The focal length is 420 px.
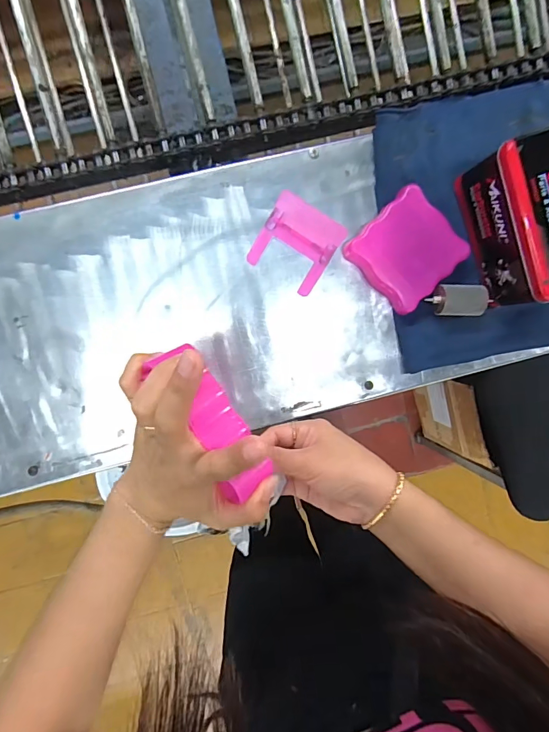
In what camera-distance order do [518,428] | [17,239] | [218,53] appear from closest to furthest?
[17,239] → [218,53] → [518,428]

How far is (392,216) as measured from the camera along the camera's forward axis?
1.540ft

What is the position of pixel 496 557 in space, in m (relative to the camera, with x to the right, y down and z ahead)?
(0.170, 0.147, 0.315)

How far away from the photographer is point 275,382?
19.33 inches

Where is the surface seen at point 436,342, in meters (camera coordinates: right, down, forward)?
(0.191, -0.027, 0.496)

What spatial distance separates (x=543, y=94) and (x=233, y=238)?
0.392 meters

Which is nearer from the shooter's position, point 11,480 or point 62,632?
point 62,632

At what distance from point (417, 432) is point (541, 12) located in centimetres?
99.8

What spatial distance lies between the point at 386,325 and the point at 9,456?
461mm

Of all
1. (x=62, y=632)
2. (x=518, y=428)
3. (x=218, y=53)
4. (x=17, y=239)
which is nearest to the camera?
(x=62, y=632)

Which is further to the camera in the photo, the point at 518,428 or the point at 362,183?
the point at 518,428

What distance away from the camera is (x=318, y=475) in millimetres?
324

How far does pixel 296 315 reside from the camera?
0.489 m

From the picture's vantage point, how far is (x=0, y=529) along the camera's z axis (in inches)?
47.10

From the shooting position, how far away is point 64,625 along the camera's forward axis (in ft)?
0.937

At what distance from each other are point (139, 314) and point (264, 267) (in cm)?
15.4

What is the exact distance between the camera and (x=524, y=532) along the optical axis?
1.273 metres

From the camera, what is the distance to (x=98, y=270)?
1.509ft

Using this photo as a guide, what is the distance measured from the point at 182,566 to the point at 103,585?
108.1 cm

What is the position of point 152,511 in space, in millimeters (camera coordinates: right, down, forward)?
(-87, 105, 294)

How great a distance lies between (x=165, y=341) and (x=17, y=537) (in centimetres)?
112.9

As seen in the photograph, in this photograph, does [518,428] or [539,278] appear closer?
[539,278]

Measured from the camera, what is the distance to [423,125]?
0.480m
